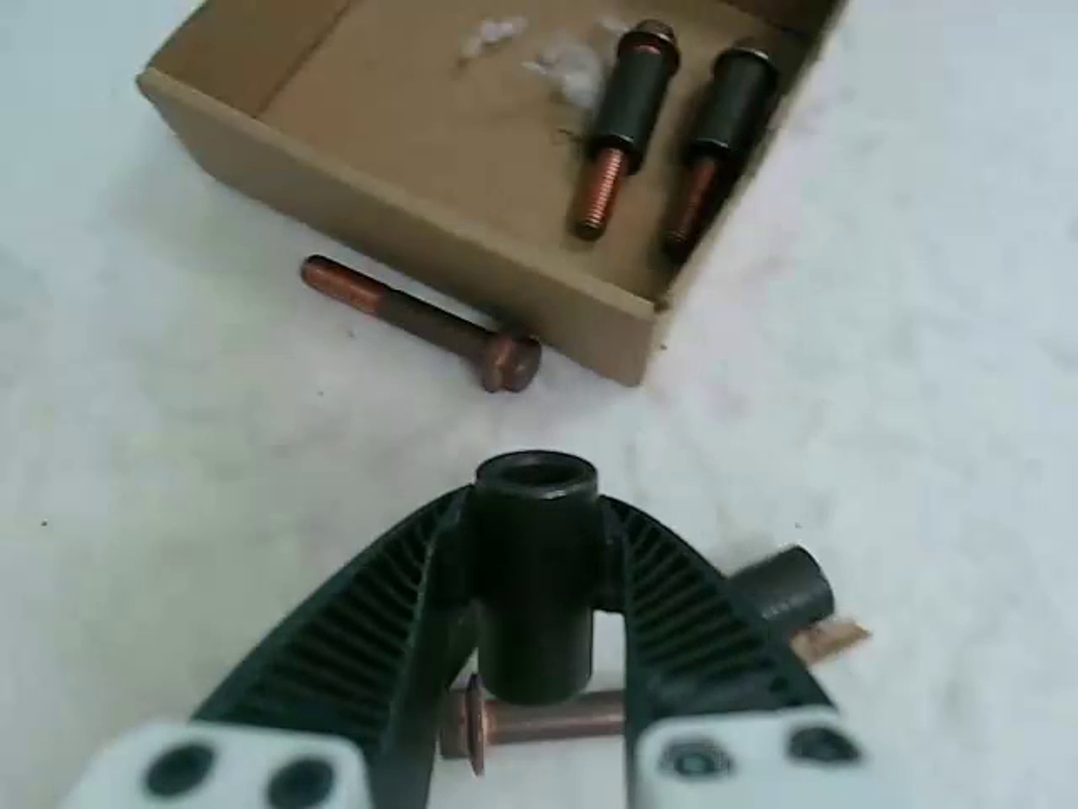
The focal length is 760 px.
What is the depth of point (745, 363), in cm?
21.7
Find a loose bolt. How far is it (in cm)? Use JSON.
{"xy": [421, 321], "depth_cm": 21.2}
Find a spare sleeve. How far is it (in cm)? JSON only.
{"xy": [784, 590], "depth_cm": 17.8}
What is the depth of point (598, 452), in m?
0.206
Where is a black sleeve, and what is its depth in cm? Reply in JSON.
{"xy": [536, 582], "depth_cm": 12.1}
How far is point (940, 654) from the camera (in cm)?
18.7
